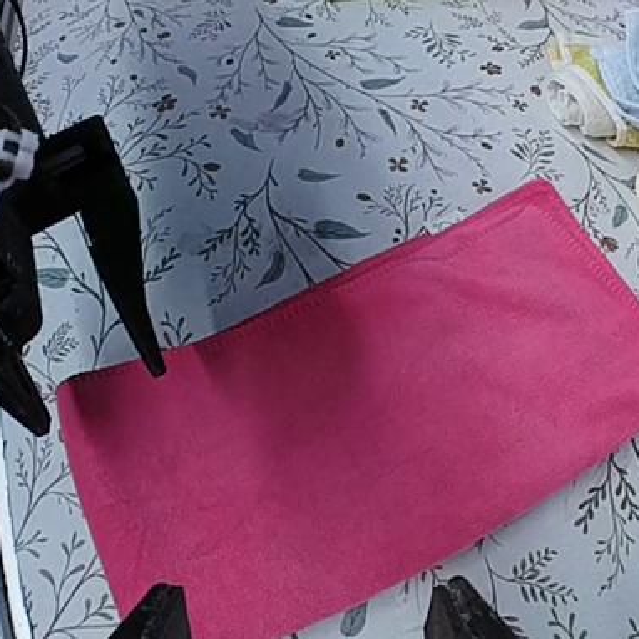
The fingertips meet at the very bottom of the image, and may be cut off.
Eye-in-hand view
the pink towel @ (x=318, y=452) from gripper fingertips:
16.3cm.
